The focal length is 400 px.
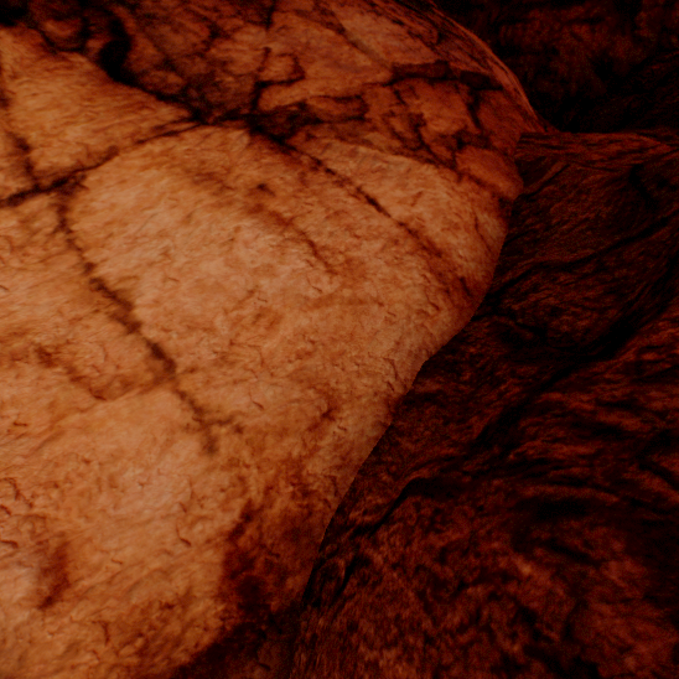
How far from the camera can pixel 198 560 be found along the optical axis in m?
2.63

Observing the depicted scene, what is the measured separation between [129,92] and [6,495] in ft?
9.88

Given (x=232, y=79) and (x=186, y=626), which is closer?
(x=186, y=626)

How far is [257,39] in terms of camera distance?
3710 millimetres

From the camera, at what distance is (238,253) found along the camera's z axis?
2851 millimetres

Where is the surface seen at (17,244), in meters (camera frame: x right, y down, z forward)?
(-2.12, -0.63, 2.60)

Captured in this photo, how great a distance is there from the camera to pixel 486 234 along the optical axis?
3490 mm

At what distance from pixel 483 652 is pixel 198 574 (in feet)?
6.36

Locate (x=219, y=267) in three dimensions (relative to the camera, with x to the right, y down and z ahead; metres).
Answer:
(-0.85, -0.52, 2.80)

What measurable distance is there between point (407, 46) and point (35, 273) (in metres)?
4.35

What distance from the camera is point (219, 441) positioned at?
267 cm

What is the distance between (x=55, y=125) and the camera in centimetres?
288

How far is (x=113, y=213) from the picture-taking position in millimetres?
2758

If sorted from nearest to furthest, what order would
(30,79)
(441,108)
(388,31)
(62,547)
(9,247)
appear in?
1. (62,547)
2. (9,247)
3. (30,79)
4. (441,108)
5. (388,31)

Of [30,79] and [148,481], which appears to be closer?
[148,481]

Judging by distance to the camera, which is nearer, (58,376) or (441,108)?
(58,376)

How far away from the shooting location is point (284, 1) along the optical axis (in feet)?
13.4

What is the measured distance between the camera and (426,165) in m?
3.43

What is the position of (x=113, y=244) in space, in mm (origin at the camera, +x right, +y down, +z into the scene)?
(-1554, -660, 2705)

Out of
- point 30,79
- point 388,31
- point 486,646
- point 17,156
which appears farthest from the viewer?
point 388,31

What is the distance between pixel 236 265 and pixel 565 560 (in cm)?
245

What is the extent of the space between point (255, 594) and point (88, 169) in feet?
10.4

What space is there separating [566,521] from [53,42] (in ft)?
15.7
